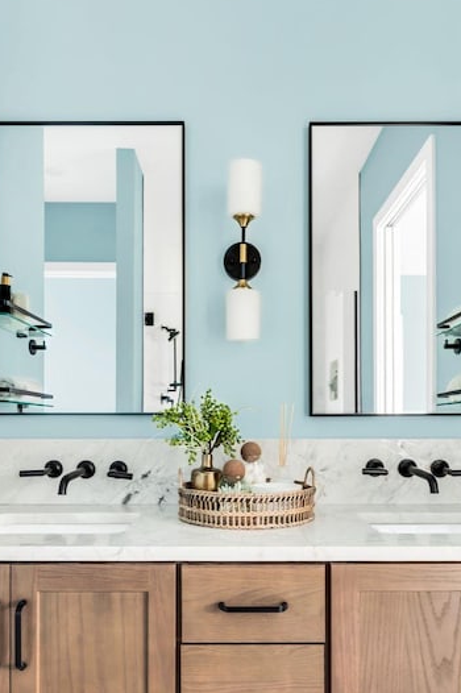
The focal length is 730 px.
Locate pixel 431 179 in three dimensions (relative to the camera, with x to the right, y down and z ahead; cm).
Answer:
(61, -50, 229)

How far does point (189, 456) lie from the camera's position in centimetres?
199

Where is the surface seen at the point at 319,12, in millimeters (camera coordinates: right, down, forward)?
(272, -1008, 2356)

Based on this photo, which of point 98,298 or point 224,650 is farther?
point 98,298

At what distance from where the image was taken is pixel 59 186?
2297 mm

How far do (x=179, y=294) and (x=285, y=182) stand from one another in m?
0.47

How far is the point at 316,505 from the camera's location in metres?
2.14

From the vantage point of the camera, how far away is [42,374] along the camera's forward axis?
2.24 meters

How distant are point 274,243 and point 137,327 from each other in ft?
1.61

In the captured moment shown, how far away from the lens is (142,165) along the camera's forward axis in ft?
7.55

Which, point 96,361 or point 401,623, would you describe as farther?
point 96,361

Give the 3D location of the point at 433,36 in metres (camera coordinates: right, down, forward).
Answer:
(0.62, -0.94, 2.34)

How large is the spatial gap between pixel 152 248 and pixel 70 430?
0.61 metres

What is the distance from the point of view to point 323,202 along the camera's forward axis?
7.48 ft

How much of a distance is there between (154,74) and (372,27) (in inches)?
26.7

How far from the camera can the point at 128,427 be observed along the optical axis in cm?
222

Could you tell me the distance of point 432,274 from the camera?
2.25 meters

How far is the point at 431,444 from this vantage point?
7.14 ft

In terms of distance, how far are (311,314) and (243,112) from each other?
65 cm

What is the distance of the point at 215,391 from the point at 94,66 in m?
1.06

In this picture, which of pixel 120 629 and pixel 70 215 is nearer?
pixel 120 629
